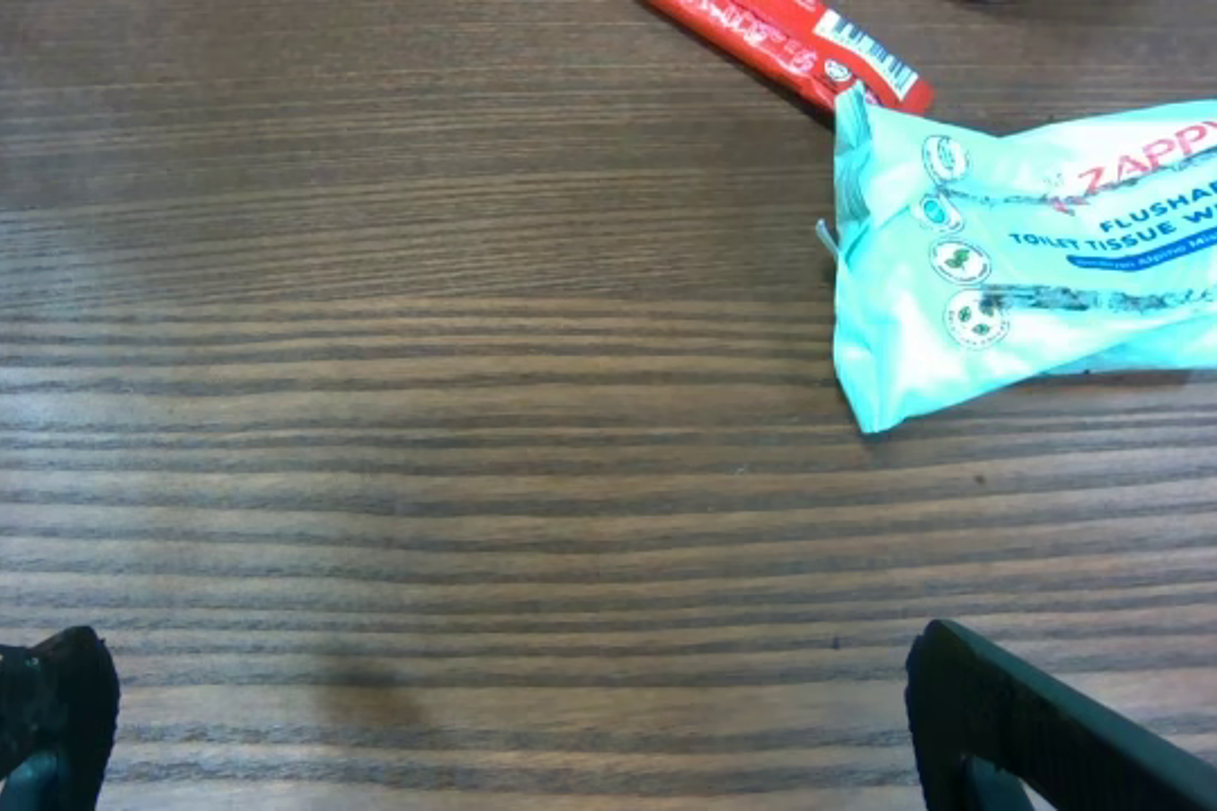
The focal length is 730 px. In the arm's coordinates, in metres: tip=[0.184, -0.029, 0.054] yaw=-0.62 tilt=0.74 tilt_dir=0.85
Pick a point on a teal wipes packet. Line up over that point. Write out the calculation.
Teal wipes packet: at (1046, 244)
Where the gripper would land: (496, 646)
Error right in the picture ≈ 0.129 m
Error up in the picture ≈ 0.093 m
Picture right, in the arm's axes = (cos(yaw), sin(yaw)) = (cos(-0.62), sin(-0.62)) = (0.814, -0.581)
Picture up, in the arm's axes = (-sin(yaw), cos(yaw)) = (0.581, 0.814)
Move = error right × picture right + error up × picture up = 0.129 × (0.814, -0.581) + 0.093 × (0.581, 0.814) = (0.159, 0.001) m
New position = tip + move = (0.184, -0.029) + (0.159, 0.001) = (0.343, -0.028) m
Distance to move = √(0.159² + 0.001²) = 0.159 m
Already lined up (within 0.02 m)? 0.159 ≥ 0.02, so no
